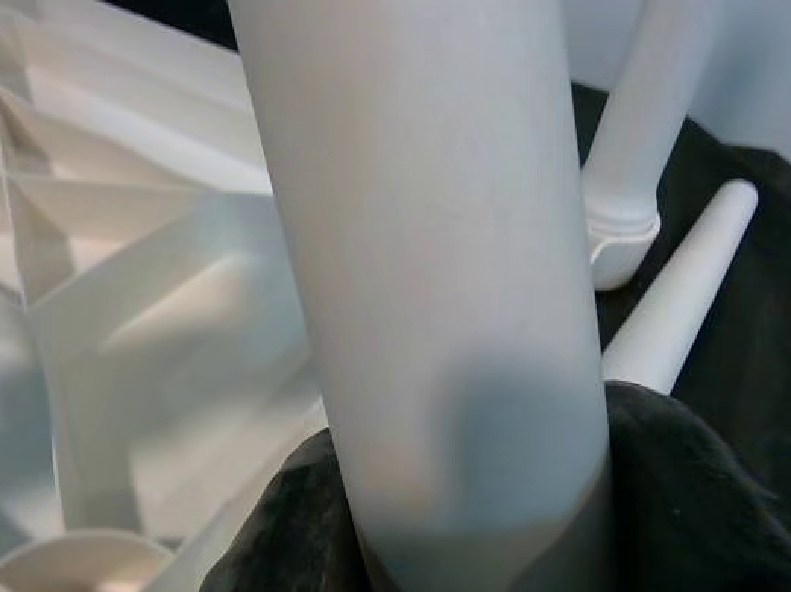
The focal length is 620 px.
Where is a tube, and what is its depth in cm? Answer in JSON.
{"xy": [416, 117], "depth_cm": 5.9}
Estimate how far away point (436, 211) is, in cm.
6.0
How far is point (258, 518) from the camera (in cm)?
6.8
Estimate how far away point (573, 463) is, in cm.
6.7
